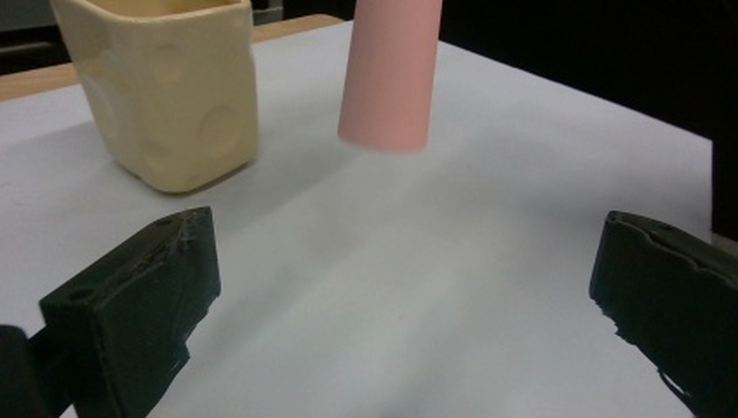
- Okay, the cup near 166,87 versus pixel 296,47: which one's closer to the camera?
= cup near 166,87
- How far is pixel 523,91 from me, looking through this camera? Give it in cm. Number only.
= 46.3
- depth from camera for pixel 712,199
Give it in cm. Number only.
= 34.0
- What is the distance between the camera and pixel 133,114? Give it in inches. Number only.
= 8.1
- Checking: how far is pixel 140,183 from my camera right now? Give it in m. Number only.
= 0.250
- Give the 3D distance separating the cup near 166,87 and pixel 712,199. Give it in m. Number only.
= 0.445
